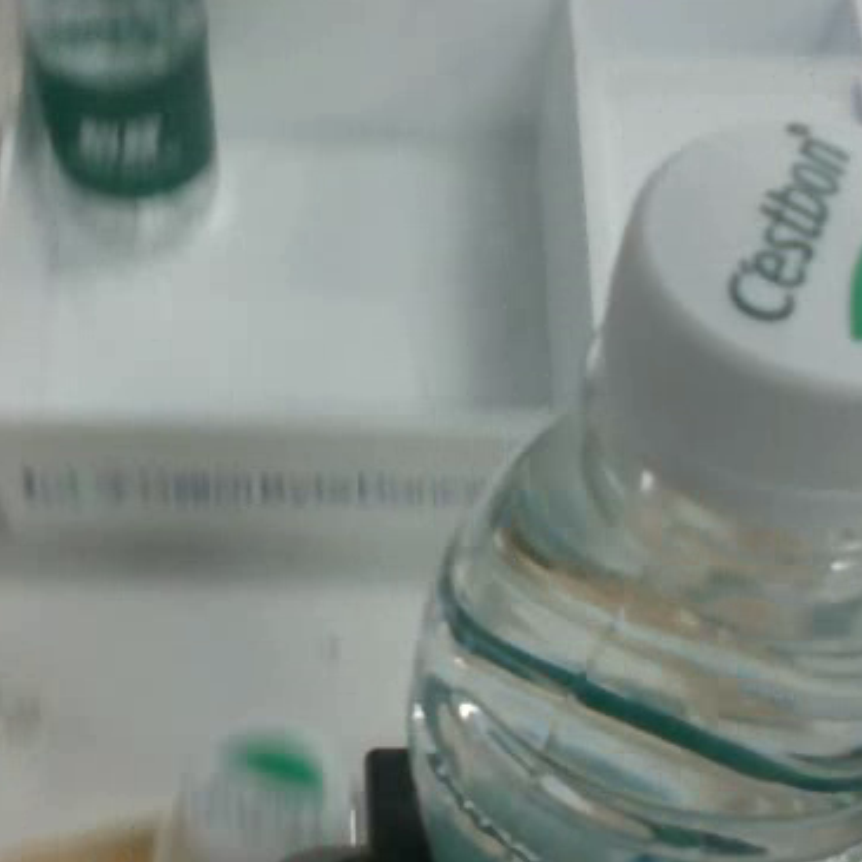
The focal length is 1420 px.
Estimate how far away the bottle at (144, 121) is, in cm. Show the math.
Physical span ≈ 6.1 cm
Edges: (39, 126), (213, 118)
Span in pixels = sqrt((213 - 39)^2 + (126 - 118)^2) = 174 px
Distance from the camera = focal length * physical span / span in pixels = 1420 * 6.1 / 174 = 49.8 cm
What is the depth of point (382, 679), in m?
0.455
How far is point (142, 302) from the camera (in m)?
0.525
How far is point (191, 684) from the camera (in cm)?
45.1
